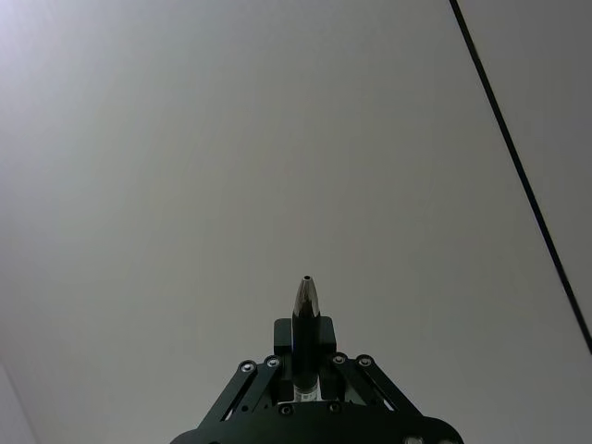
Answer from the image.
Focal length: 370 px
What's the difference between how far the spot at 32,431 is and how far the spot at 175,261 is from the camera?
approximately 29.3 cm
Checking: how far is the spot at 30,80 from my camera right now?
approximately 48.6 cm
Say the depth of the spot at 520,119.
approximately 25.5 cm
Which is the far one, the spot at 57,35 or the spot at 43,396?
the spot at 43,396
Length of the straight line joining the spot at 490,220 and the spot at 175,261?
approximately 34.3 cm
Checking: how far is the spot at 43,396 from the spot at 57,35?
approximately 64.6 cm
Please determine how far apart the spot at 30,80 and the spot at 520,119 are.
approximately 57.6 cm
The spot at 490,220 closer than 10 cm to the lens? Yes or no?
no
